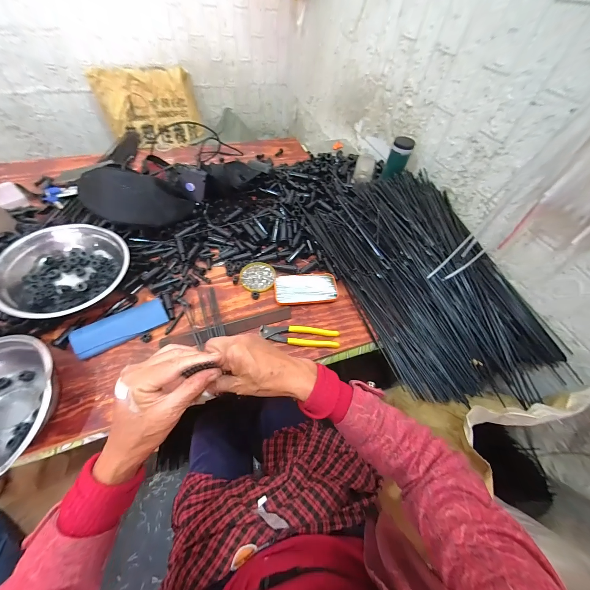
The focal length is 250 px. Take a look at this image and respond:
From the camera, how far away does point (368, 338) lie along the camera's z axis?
0.539 meters

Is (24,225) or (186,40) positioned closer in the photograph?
(24,225)

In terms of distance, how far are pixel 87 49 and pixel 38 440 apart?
1.778m

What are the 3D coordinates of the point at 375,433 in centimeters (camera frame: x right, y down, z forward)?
(9.6, 16.6, 29.9)

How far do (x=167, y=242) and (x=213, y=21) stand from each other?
141.2 cm

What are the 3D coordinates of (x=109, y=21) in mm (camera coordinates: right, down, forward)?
(-878, -1293, 1176)

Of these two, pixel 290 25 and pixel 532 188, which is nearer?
pixel 532 188

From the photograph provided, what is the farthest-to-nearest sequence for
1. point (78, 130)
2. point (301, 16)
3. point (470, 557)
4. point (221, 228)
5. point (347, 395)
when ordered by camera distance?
point (78, 130)
point (301, 16)
point (221, 228)
point (347, 395)
point (470, 557)

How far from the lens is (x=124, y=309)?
527mm

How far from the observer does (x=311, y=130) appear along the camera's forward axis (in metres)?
1.384

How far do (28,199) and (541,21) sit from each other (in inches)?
48.65

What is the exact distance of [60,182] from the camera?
2.525 ft

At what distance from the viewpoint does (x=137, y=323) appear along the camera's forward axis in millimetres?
511

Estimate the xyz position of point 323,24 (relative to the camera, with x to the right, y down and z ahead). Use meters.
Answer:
(0.120, -1.130, 1.040)

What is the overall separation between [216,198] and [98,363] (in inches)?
20.35

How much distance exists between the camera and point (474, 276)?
0.571 meters

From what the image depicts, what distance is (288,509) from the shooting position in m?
0.448

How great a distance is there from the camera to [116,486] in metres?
0.249

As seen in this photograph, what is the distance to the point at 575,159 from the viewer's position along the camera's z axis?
1.253 feet

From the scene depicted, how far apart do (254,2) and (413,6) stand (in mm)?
1056

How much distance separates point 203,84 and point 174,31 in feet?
0.765

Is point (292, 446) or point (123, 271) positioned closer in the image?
point (123, 271)

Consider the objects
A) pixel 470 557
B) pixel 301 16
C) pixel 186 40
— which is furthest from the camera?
pixel 186 40
